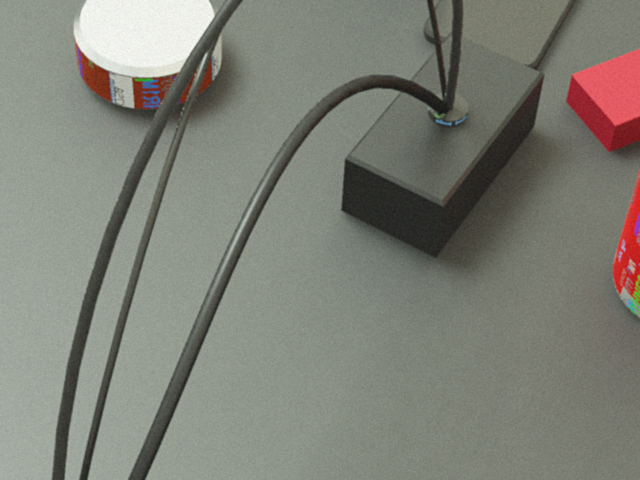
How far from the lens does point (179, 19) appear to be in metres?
0.961

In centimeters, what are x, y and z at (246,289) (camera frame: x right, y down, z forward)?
(-3.9, 2.6, 88.5)

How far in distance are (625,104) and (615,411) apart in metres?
0.196

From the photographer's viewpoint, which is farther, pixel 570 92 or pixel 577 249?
pixel 570 92

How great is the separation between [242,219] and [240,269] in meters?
0.168

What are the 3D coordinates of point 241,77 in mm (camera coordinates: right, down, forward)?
(-46, -96, 982)

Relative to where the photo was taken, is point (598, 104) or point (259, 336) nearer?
point (259, 336)

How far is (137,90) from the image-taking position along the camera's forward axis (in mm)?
945

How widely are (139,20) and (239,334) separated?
0.208 metres

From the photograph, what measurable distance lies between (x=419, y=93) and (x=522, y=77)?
8.6cm

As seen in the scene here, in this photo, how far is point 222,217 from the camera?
0.915 metres

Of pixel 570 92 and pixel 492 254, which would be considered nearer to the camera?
pixel 492 254

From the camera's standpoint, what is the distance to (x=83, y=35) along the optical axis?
3.117ft

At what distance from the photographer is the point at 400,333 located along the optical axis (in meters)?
0.870

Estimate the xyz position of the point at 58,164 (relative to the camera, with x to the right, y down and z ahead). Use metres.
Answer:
(-0.147, -0.042, 0.935)

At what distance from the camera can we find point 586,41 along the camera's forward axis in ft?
3.319

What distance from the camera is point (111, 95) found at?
3.132 feet

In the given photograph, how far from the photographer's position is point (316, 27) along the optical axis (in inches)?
39.80

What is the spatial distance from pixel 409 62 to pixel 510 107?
10.5 centimetres

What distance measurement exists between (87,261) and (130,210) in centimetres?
4.2

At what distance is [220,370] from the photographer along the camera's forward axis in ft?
2.794
